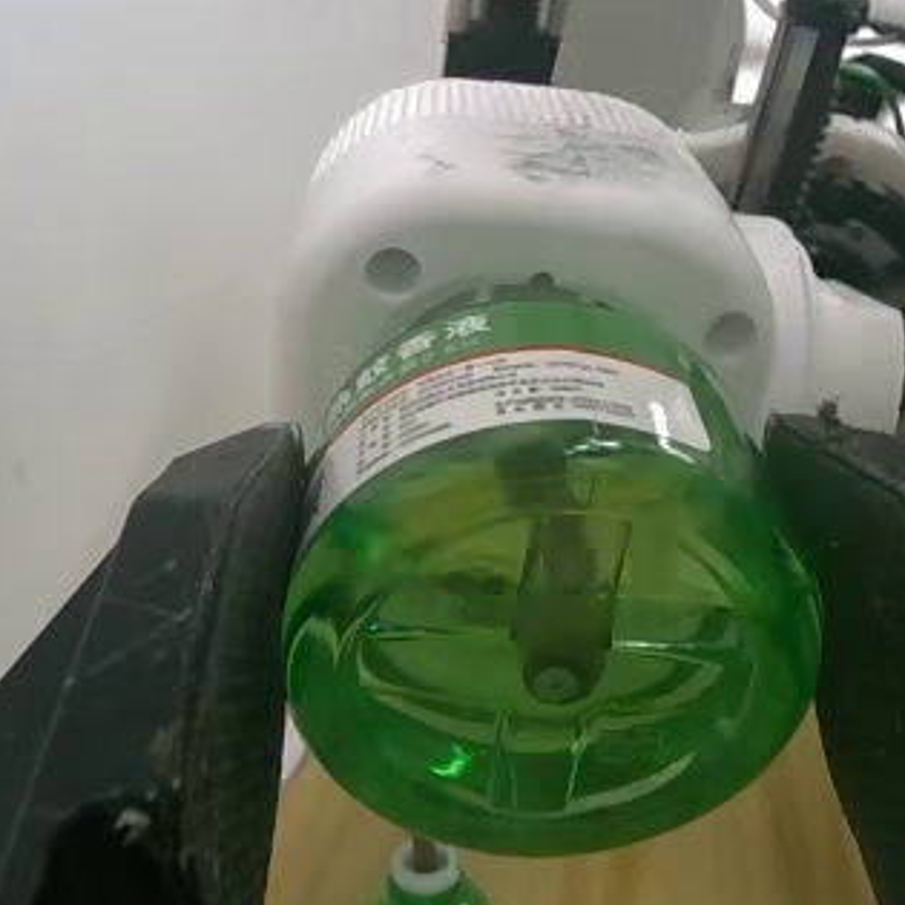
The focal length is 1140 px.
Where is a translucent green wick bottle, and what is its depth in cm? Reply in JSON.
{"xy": [553, 616], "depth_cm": 8.3}
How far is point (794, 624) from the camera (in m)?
0.081
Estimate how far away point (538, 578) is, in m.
0.081
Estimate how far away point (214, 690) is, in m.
0.064
